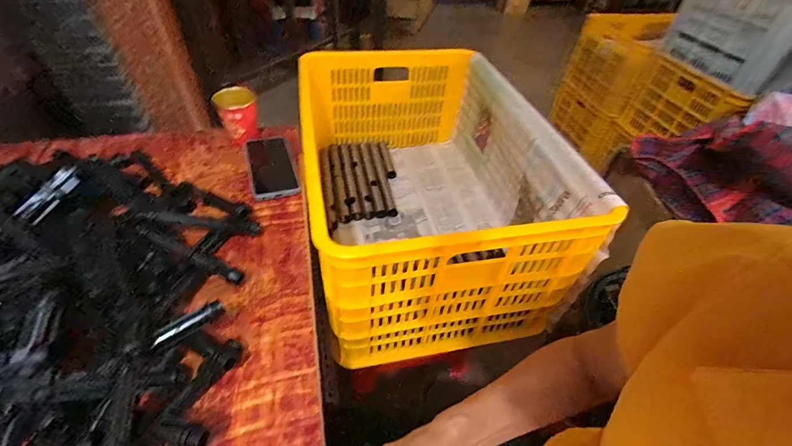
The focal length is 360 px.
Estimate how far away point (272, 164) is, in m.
0.633
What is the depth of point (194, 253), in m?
0.451
